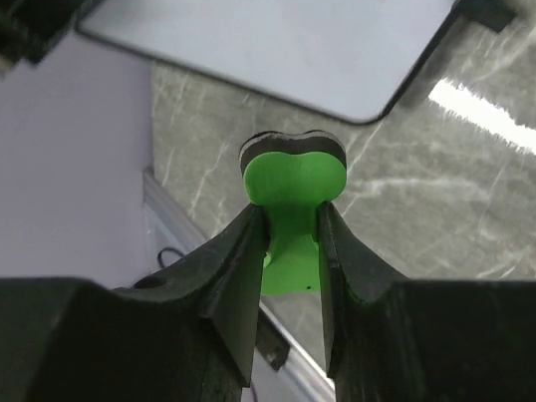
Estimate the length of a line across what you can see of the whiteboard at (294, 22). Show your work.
True span ~ 20.0 cm
Endpoints: (82, 22), (441, 22)
Apparent span = 441 - 82 = 359 px
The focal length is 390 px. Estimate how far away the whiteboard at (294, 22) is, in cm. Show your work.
Distance = focal length * true span / apparent span = 390 * 20.0 / 359 = 21.7 cm
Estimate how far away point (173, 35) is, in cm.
22.2
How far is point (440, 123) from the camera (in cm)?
26.4
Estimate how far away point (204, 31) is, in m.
0.223
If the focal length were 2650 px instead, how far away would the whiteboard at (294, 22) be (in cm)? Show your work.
Distance = focal length * true span / apparent span = 2650 * 20.0 / 359 = 147.6 cm
